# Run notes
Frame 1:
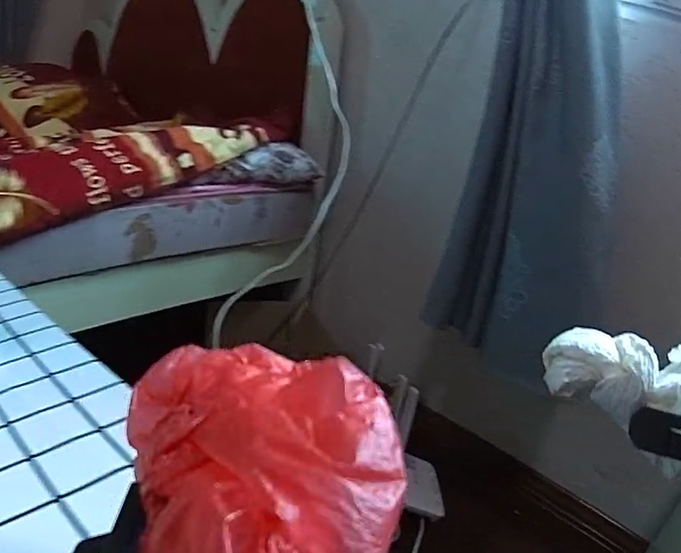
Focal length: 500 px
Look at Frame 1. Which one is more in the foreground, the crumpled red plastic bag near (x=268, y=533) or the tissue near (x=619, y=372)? the crumpled red plastic bag
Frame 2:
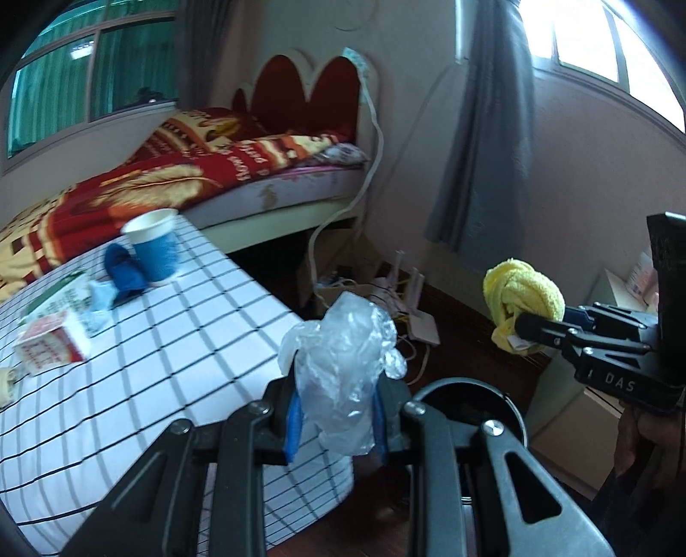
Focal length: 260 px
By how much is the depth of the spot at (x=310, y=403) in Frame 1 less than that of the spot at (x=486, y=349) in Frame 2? 72.1cm
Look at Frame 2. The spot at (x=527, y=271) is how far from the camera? 15.3cm
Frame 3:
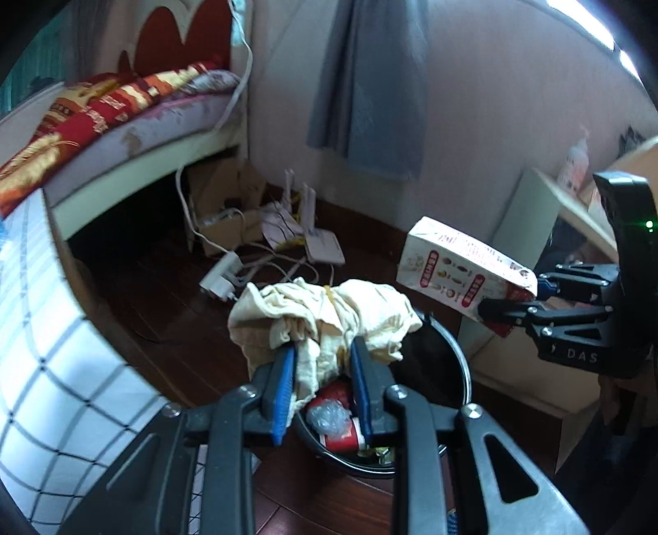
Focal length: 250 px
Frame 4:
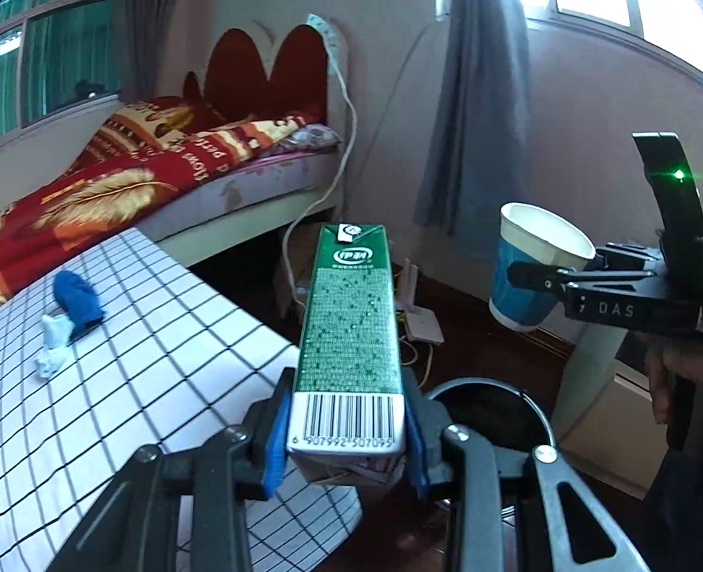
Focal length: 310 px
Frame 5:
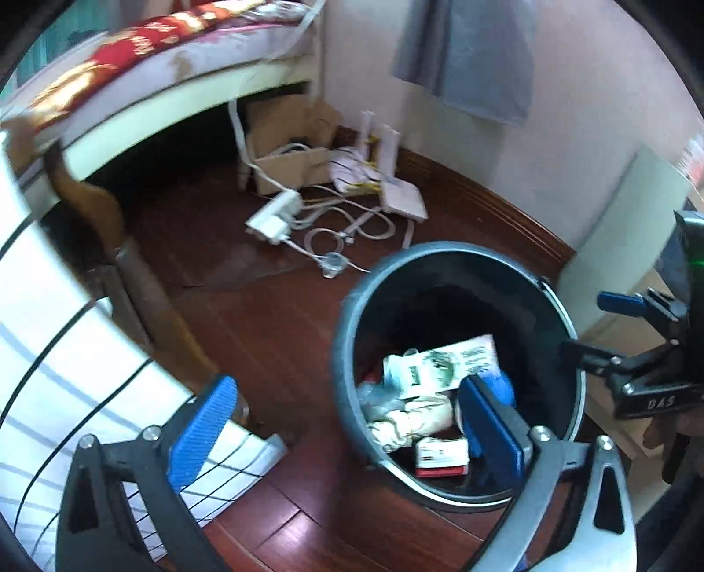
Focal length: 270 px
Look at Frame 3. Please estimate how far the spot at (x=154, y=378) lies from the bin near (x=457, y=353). 51.7cm
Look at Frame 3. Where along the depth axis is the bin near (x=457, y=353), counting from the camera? 30.0cm
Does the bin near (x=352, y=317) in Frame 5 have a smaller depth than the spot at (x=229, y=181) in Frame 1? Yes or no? yes
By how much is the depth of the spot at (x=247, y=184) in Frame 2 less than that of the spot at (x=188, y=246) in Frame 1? 19.6cm
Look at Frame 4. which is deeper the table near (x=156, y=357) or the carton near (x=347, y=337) the table
